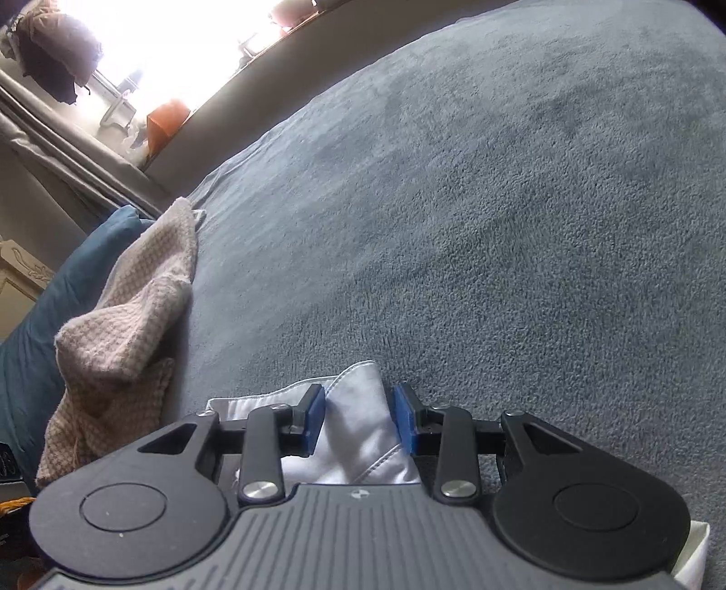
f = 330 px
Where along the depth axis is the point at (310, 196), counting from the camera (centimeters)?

31.8 cm

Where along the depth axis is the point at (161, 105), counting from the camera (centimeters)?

108.9 cm

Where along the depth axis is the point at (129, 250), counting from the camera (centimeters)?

48.7 cm

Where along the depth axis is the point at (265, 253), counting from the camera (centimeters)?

30.5 cm

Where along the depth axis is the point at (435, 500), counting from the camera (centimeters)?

5.7 cm

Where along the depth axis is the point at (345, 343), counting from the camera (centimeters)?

19.5 cm

